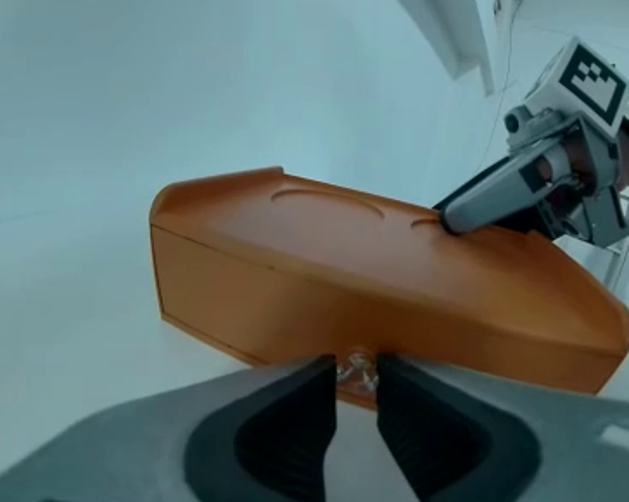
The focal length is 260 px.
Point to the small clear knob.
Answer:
[355,359]

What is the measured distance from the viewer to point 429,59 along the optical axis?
0.811 meters

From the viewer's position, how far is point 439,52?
851mm

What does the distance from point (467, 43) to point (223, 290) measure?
145.5 cm

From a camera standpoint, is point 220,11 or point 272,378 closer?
point 272,378

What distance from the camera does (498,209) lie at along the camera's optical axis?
154mm

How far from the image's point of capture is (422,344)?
4.17 inches

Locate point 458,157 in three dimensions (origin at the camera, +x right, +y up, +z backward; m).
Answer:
(0.923, 0.607, -1.459)

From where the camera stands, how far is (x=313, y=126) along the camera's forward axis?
54.3 centimetres

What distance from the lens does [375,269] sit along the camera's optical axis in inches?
4.60

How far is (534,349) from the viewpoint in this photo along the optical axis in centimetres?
9.1

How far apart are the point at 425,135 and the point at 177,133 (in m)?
1.111

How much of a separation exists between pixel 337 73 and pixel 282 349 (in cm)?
59.9

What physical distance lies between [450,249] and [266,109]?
1.413 ft

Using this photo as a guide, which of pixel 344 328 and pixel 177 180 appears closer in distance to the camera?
pixel 344 328

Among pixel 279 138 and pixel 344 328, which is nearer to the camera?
pixel 344 328

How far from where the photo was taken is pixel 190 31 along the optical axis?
28.4 centimetres

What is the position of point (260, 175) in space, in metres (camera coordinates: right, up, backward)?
(-0.041, 0.055, -0.187)
